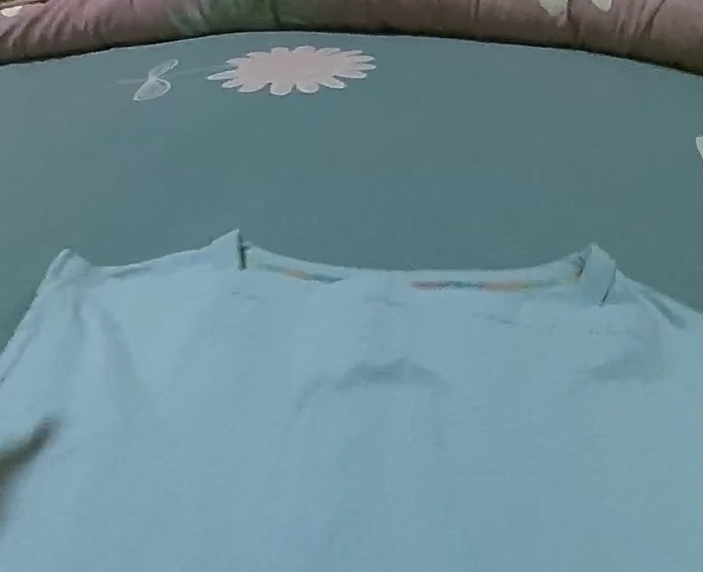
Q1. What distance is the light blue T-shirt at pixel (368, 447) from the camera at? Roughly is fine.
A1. 24 cm.

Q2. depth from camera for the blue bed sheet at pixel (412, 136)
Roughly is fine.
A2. 46 cm.

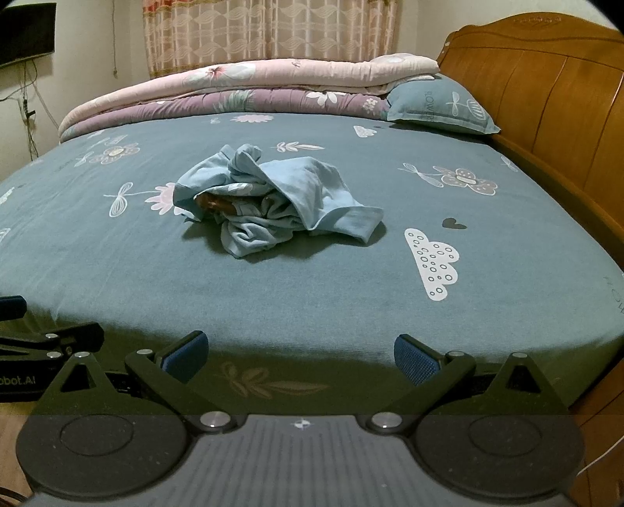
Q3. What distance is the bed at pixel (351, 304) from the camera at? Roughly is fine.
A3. 29 cm.

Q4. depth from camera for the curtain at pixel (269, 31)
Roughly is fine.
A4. 184 cm.

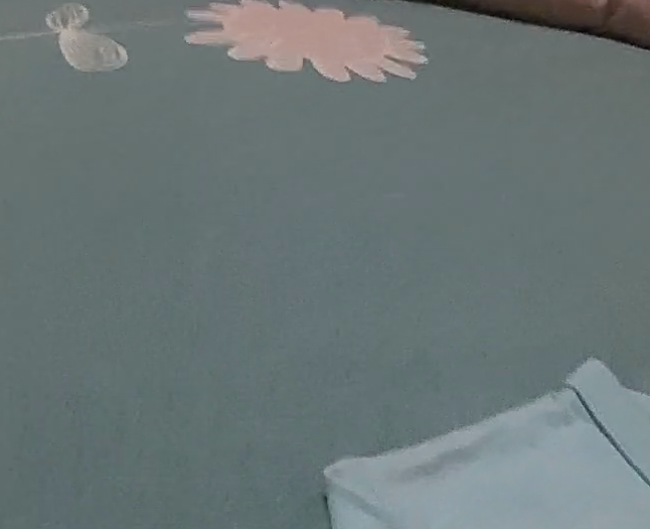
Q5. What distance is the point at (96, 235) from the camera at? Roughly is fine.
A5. 25 cm.

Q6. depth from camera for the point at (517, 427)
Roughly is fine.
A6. 20 cm.

